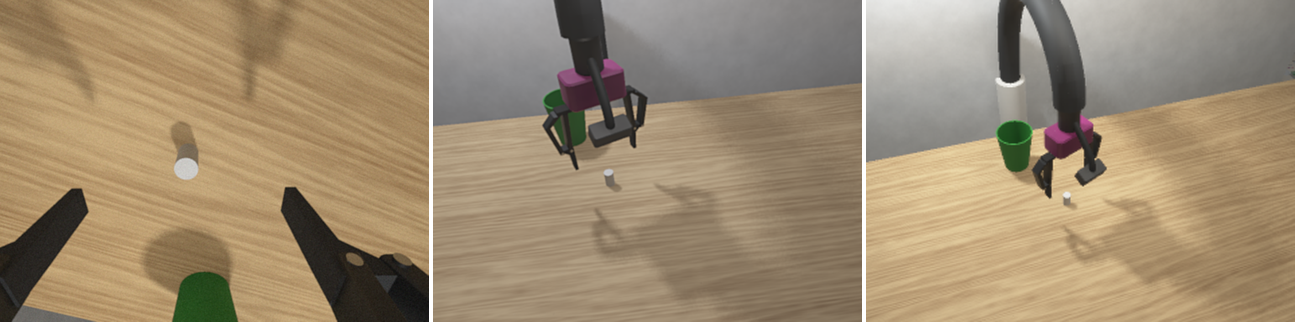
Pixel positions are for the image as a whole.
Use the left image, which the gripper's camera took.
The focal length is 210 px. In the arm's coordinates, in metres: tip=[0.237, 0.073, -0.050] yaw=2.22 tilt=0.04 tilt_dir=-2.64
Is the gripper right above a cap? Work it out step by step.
Cap: at (187, 161)
Going straight down, the gripper lands at: (187, 164)
Gap right in the picture ≈ 0.000 m
Gap up in the picture ≈ 0.002 m
Picture right, in the arm's axes = (cos(yaw), sin(yaw)) = (cos(2.22), sin(2.22)) = (-0.605, 0.797)
Picture up, in the arm's axes = (-sin(yaw), cos(yaw)) = (-0.797, -0.605)
Move = gap right × picture right + gap up × picture up = 0.000 × (-0.605, 0.797) + 0.002 × (-0.797, -0.605) = (-0.002, -0.001) m
New position = tip + move = (0.237, 0.073) + (-0.002, -0.001) = (0.235, 0.072) m
Distance to move = √((-0.002)² + (-0.001)²) = 0.002 m
Lined up (within 0.02 m)? 0.002 < 0.02, so yes
